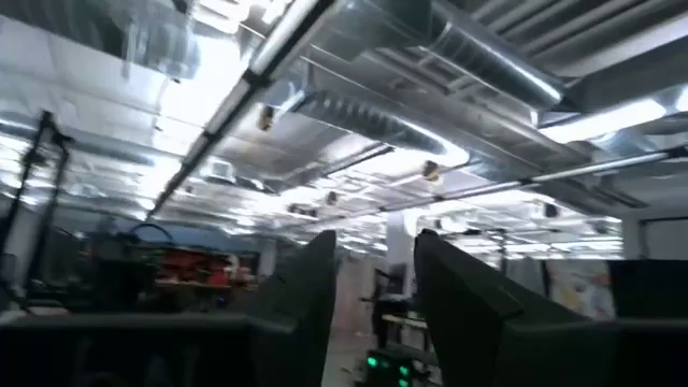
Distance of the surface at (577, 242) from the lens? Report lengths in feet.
13.6ft.
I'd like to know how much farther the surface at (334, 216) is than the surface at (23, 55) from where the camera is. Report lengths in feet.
6.2ft.
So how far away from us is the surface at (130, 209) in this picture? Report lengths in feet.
13.7ft.
